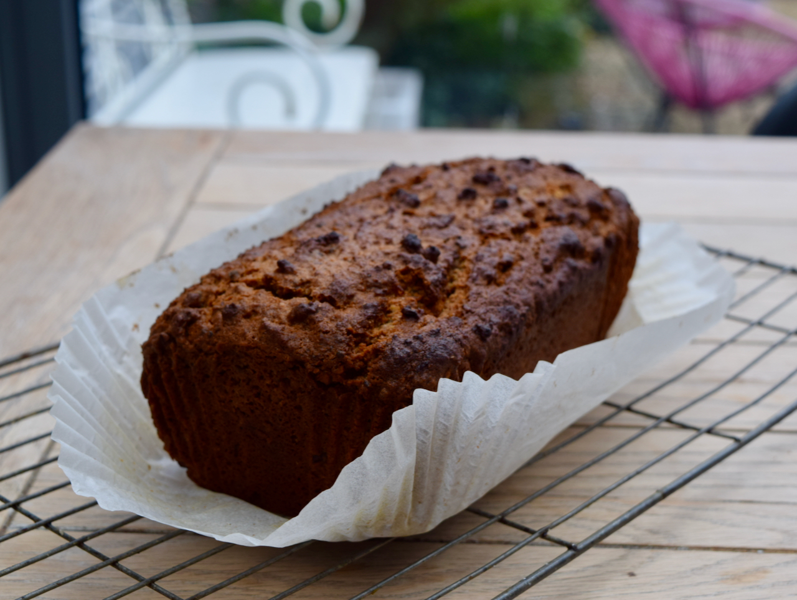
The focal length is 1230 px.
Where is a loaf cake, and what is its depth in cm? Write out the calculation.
Location: (380, 318)
Opposite edges: (157, 426), (623, 198)
Span in the image = sqrt((623 - 157)^2 + (426 - 198)^2) = 519 px
Physical span ≈ 19.8 cm
Distance from the camera = focal length * physical span / span in the image = 1230 * 19.8 / 519 = 46.9 cm
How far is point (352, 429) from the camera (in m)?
0.441
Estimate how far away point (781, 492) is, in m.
0.482
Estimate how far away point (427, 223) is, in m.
0.515
